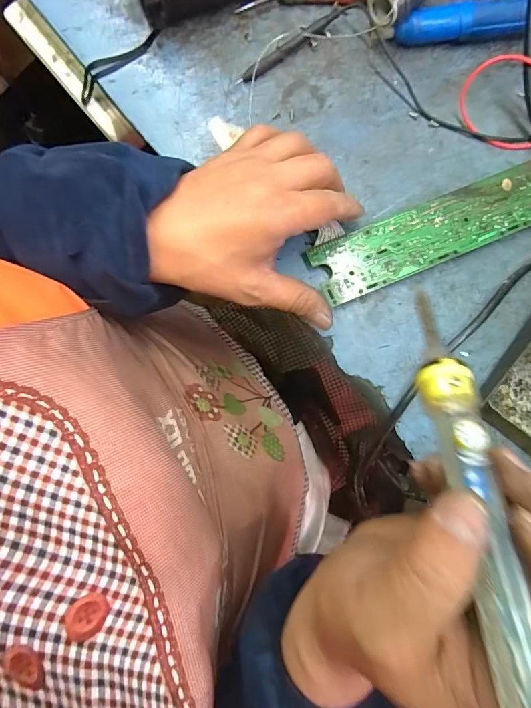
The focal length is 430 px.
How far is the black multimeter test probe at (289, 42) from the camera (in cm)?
37.2
